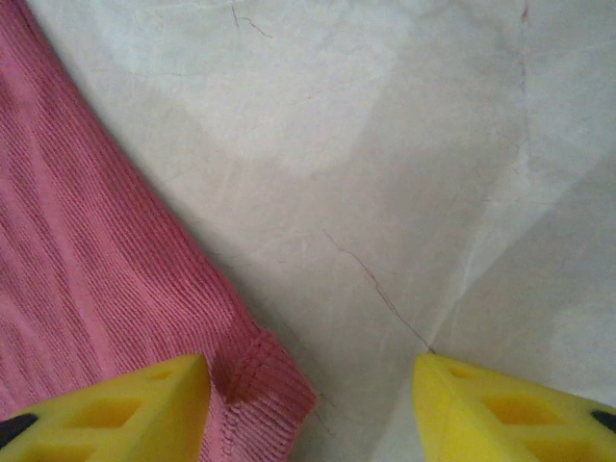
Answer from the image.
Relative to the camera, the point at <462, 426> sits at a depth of 2.4 inches.
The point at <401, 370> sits 3.7 inches from the camera.
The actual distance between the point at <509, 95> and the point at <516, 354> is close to 2.3 inches.
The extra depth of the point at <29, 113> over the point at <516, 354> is 1.4 inches.
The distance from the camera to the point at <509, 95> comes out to 3.2 inches.
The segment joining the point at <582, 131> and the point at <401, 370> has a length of 2.6 inches.
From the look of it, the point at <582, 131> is 3.1 inches from the camera.
